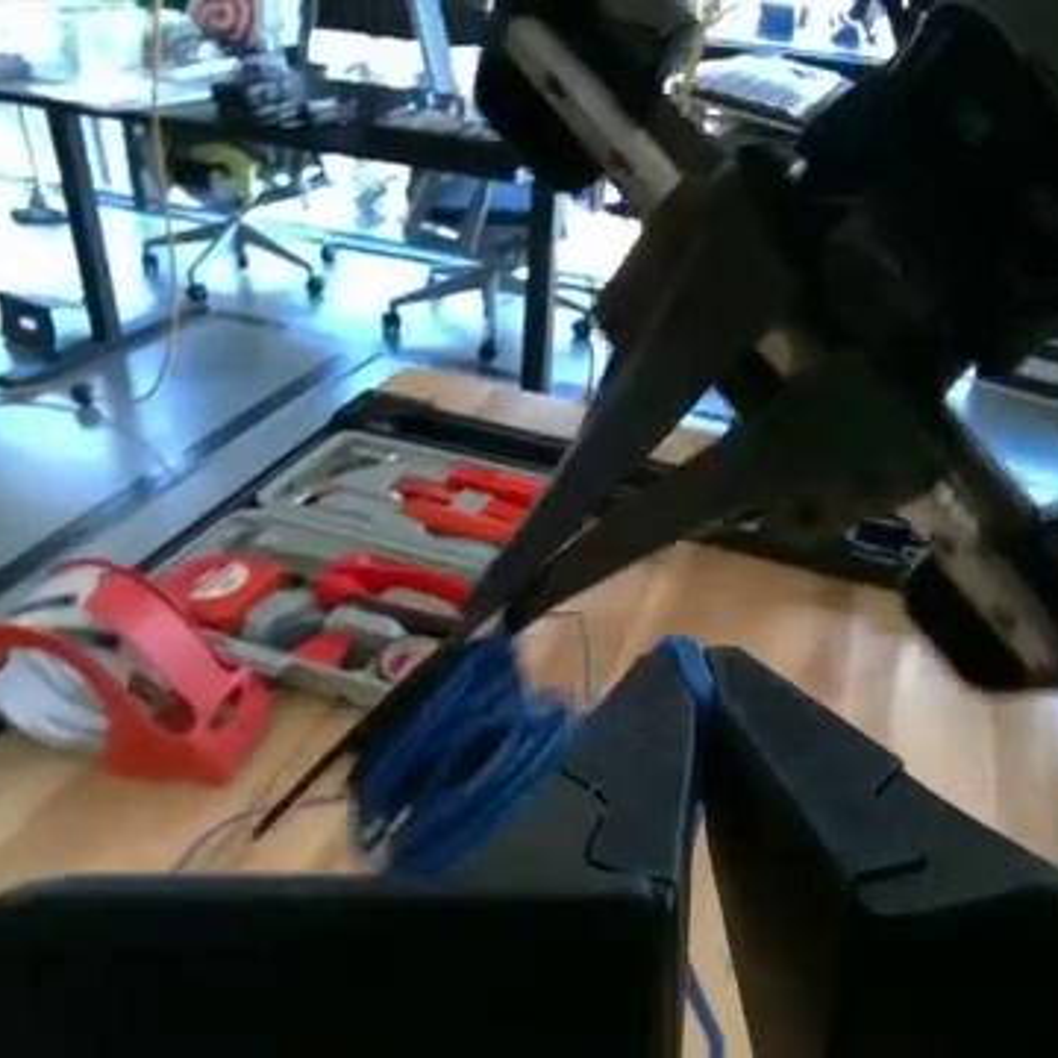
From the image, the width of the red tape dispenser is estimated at 12.3 centimetres.
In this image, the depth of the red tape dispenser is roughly 43.6 centimetres.
